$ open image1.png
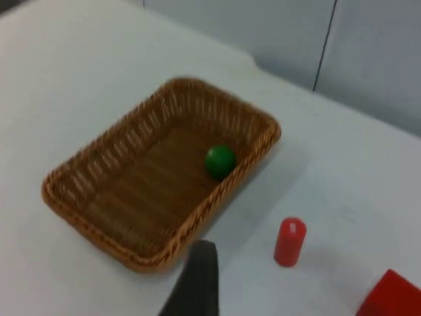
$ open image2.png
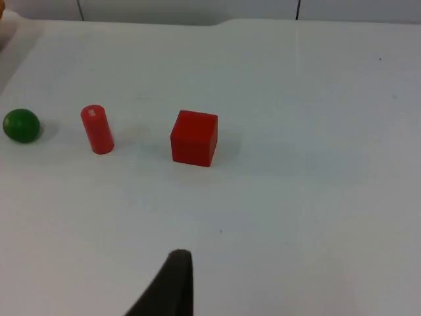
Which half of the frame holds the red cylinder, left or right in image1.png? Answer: right
